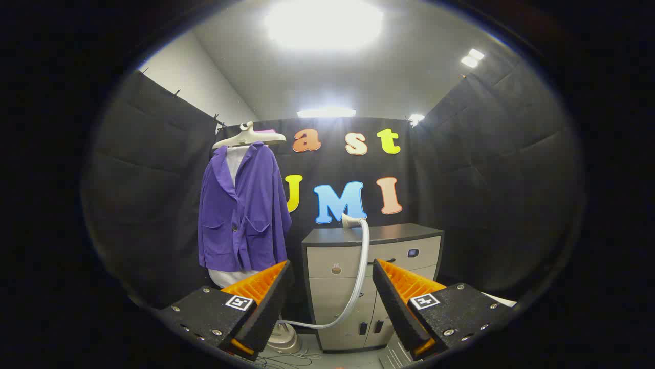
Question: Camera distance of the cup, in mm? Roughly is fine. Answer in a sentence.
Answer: No cup in view, so I can't say.

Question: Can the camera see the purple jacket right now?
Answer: Yes

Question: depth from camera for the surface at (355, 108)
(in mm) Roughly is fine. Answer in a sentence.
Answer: In camera coordinates, the surface at (355, 108) has a depth of 2868 mm.

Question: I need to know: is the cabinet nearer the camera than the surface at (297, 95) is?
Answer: Yes

